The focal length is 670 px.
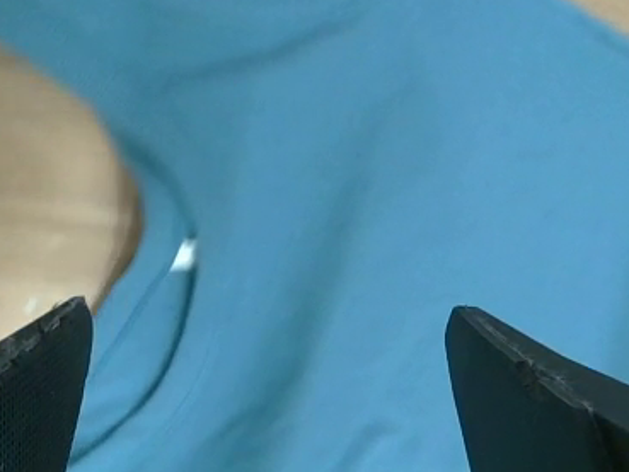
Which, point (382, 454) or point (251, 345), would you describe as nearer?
point (251, 345)

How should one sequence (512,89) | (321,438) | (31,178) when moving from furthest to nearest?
(512,89)
(321,438)
(31,178)

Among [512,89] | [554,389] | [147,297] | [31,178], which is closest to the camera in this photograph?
[554,389]

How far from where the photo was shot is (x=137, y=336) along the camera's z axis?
0.276 meters

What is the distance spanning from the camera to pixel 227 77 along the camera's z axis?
27.8 cm

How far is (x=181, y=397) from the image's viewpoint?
28.8cm

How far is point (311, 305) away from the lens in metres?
0.309

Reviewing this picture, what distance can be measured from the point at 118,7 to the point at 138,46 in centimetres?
1.6

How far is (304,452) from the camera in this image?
0.318 m

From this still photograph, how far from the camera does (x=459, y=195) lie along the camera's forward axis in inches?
13.32

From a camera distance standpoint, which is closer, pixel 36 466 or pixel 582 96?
pixel 36 466

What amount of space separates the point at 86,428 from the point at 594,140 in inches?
11.78

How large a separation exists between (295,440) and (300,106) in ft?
0.508

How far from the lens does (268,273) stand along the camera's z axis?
298 mm

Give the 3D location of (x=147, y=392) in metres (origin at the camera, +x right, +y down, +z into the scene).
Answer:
(-0.071, 0.066, 0.281)

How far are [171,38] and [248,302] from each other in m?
0.116

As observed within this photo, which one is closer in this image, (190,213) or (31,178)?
(31,178)

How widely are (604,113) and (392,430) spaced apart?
20.8 centimetres

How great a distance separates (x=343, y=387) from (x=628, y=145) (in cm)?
21.6

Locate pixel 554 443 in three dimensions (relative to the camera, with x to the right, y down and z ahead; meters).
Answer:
(0.034, 0.029, 0.095)

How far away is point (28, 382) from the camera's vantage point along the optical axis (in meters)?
0.108

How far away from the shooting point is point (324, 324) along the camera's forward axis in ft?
1.030

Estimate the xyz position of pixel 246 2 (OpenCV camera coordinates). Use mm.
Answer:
(-29, -97, 277)
